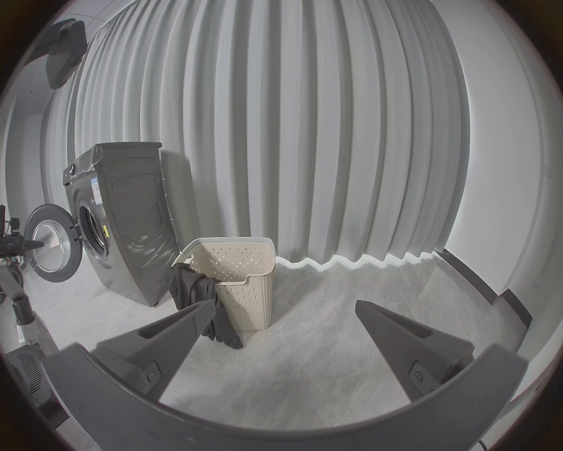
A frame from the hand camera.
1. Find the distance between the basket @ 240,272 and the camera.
752 millimeters
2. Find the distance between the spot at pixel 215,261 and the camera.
713 millimeters
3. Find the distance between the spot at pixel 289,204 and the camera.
920 millimeters
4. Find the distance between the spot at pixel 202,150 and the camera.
794 millimeters
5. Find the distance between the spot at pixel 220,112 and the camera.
708 millimeters
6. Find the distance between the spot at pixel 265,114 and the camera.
699 millimeters
